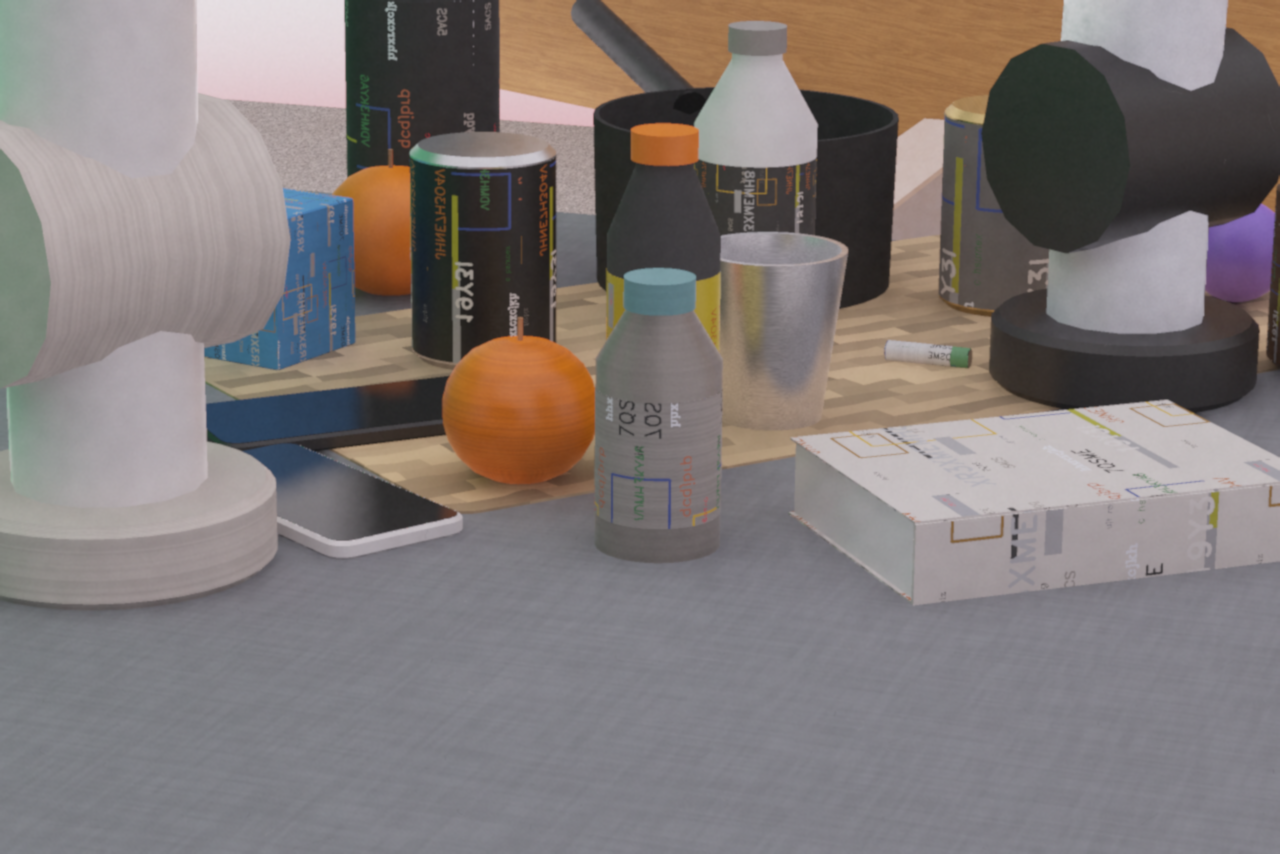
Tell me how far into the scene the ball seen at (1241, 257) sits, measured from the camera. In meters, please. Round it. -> 1.8 m
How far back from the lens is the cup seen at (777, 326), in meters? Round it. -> 1.5 m
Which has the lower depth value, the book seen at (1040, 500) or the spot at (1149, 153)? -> The book seen at (1040, 500)
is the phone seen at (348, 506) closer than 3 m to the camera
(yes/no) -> Yes
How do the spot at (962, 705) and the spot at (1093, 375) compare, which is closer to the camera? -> The spot at (962, 705)
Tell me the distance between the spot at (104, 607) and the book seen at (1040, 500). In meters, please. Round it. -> 0.4 m
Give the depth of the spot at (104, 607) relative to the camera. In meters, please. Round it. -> 1.3 m
